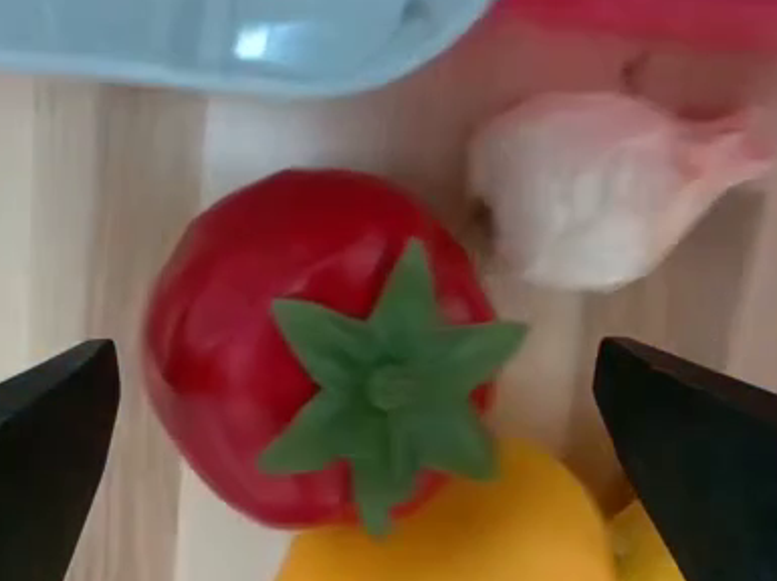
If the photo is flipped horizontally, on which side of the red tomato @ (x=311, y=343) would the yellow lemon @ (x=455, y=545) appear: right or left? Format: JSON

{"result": "left"}

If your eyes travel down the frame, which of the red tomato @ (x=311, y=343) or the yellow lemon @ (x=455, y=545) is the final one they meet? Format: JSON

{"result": "the yellow lemon"}

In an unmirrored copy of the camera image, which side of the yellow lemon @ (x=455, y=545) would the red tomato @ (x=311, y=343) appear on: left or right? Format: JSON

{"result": "left"}

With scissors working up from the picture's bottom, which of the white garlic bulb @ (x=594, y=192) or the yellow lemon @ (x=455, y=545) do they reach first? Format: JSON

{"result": "the yellow lemon"}

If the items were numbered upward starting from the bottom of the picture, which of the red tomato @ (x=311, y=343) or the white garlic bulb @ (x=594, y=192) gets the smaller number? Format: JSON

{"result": "the red tomato"}

